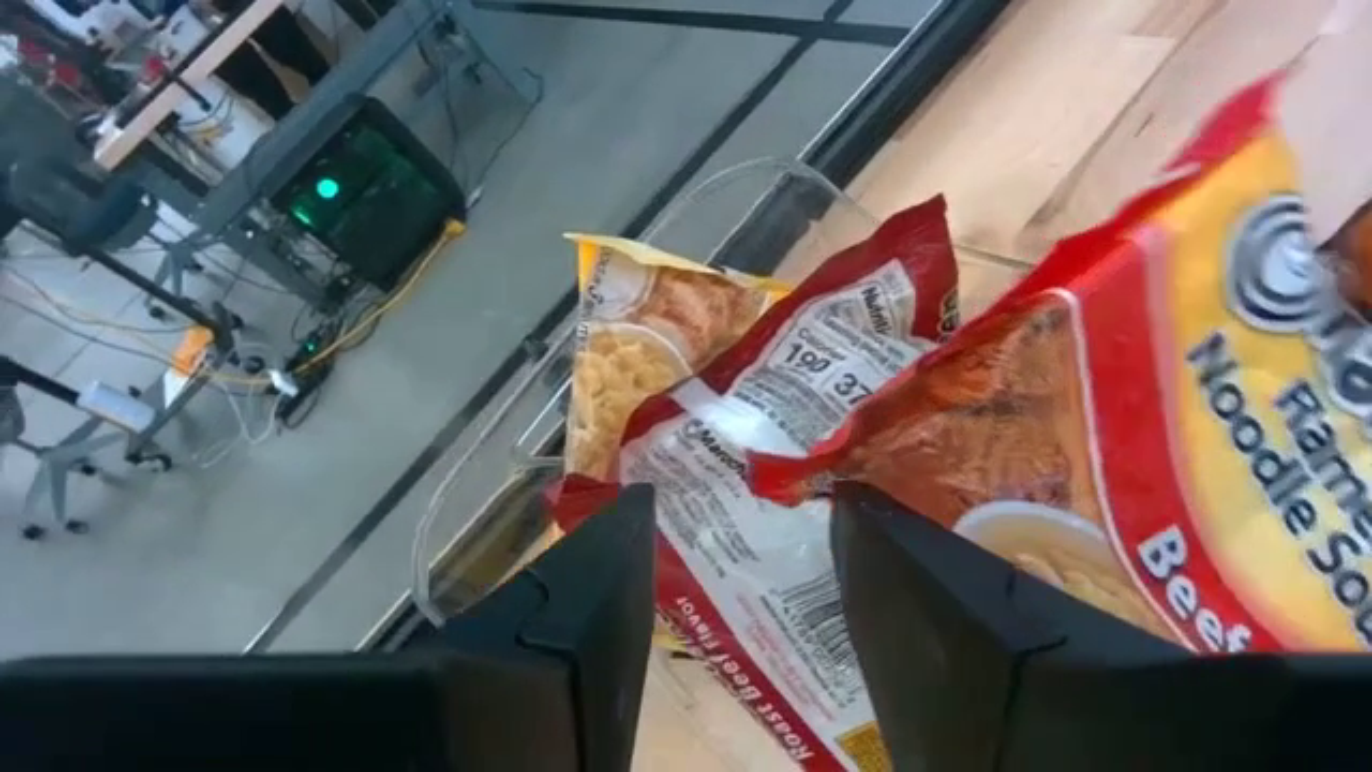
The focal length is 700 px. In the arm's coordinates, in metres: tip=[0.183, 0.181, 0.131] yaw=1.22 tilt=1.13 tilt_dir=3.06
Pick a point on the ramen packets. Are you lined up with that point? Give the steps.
Ramen packets: at (1030, 408)
Going straight down, the gripper lands at: (964, 732)
Gap right in the image ≈ 0.043 m
Gap up in the image ≈ 0.016 m
Image right, in the arm's axes = (cos(yaw), sin(yaw)) = (cos(1.22), sin(1.22)) = (0.344, 0.939)
Image up, in the arm's axes = (-sin(yaw), cos(yaw)) = (-0.939, 0.344)
Move = gap right · image right + gap up · image up = 0.043 · (0.344, 0.939) + 0.016 · (-0.939, 0.344) = (0.000, 0.046) m
New position = tip + move = (0.183, 0.181) + (0.000, 0.046) = (0.183, 0.227) m
Distance to move = √(0.000² + 0.046²) = 0.046 m
Lined up (within 0.02 m)? 0.046 ≥ 0.02, so no
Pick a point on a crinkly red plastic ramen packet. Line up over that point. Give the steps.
Crinkly red plastic ramen packet: at (901, 408)
Going straight down, the gripper lands at: (964, 732)
Gap right in the image ≈ 0.025 m (as if seen from straight overhead; perspective puts the point's pixel left of the landing spot)
Gap up in the image ≈ 0.017 m
Image right, in the arm's axes = (cos(yaw), sin(yaw)) = (cos(1.22), sin(1.22)) = (0.344, 0.939)
Image up, in the arm's axes = (-sin(yaw), cos(yaw)) = (-0.939, 0.344)
Move = gap right · image right + gap up · image up = 0.025 · (0.344, 0.939) + 0.017 · (-0.939, 0.344) = (-0.007, 0.029) m
New position = tip + move = (0.183, 0.181) + (-0.007, 0.029) = (0.176, 0.210) m
Distance to move = √((-0.007)² + 0.029²) = 0.030 m
Lined up to begin with (within 0.02 m)? 0.030 ≥ 0.02, so no
